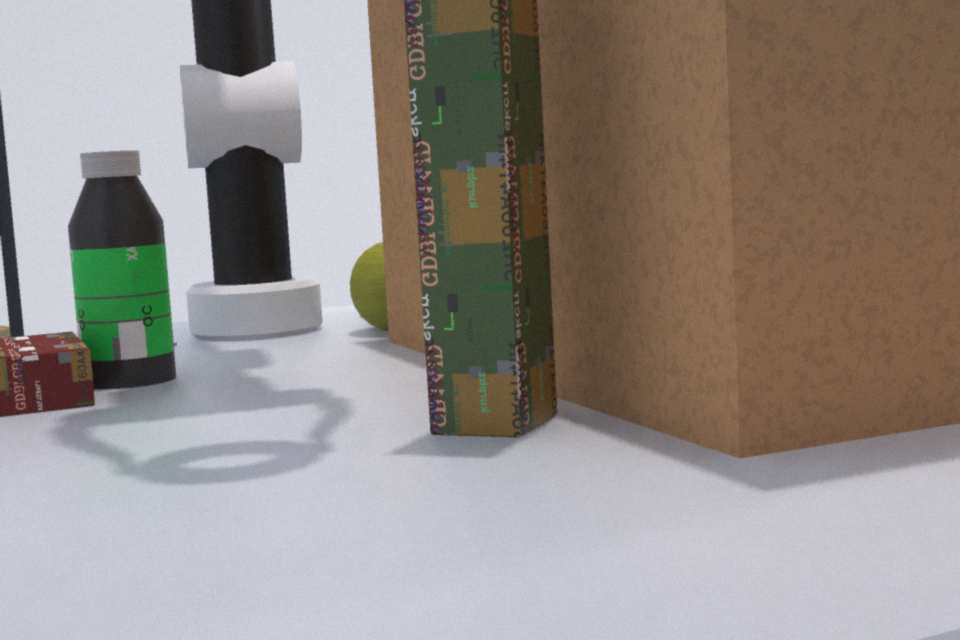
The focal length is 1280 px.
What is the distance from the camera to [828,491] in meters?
0.389

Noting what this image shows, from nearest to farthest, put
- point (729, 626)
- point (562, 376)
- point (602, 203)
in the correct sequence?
point (729, 626)
point (602, 203)
point (562, 376)

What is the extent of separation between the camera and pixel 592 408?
0.537m

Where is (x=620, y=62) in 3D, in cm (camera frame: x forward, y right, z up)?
(48.7, 5.3, 9.8)

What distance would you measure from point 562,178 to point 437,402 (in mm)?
113

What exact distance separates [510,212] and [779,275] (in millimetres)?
104

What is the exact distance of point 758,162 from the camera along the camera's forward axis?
429 mm

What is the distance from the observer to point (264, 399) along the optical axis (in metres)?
0.607

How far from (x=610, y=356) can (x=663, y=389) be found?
42mm

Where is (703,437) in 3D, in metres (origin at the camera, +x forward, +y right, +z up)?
(0.457, 0.080, -0.042)

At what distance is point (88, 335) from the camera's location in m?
0.664

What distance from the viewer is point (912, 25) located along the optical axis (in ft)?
1.470

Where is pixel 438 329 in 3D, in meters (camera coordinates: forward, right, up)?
(0.496, -0.016, -0.004)

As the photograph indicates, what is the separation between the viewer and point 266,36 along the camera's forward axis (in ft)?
2.768

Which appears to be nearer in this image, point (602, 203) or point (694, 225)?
point (694, 225)

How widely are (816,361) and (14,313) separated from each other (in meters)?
1.789

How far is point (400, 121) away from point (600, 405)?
0.265 metres

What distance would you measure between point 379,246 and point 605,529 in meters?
0.480

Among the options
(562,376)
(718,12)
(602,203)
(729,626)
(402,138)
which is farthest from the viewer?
(402,138)

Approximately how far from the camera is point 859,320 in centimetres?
45.1

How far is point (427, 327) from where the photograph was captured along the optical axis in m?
0.498

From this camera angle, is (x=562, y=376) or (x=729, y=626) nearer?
(x=729, y=626)
